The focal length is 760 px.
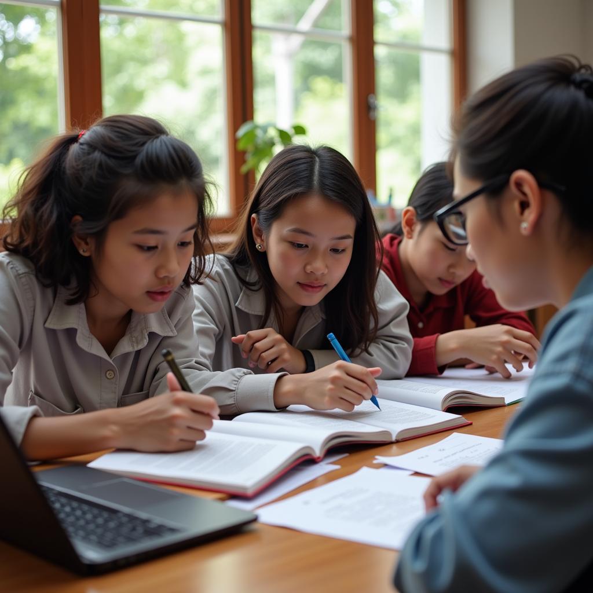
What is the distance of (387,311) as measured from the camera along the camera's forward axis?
1962 mm

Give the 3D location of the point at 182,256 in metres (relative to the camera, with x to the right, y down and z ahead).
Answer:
(-0.21, -0.07, 1.40)

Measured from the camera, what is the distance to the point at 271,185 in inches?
71.0

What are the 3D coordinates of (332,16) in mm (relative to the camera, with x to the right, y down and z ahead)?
(201, -1584, 4305)

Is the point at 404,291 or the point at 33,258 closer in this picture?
the point at 33,258

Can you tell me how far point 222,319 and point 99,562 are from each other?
1.09 metres

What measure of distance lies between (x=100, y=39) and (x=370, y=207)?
2128 mm

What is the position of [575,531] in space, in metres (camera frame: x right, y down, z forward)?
(0.23, 0.19, 0.62)

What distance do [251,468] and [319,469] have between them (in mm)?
119

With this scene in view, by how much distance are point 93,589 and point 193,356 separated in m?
0.86

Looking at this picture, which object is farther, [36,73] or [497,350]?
[36,73]

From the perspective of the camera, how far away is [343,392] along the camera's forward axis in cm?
141

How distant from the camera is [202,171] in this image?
4.93 ft

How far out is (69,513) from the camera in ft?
2.95

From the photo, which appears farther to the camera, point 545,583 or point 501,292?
point 501,292

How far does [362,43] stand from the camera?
4.33m

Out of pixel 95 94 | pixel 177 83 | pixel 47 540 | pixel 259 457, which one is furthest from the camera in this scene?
pixel 177 83

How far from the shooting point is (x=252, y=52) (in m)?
3.89

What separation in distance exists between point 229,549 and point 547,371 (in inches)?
16.1

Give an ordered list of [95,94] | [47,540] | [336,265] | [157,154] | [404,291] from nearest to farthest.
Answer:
[47,540]
[157,154]
[336,265]
[404,291]
[95,94]

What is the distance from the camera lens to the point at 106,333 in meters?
1.55

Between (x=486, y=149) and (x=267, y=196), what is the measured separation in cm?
99

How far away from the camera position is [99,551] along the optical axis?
801 millimetres
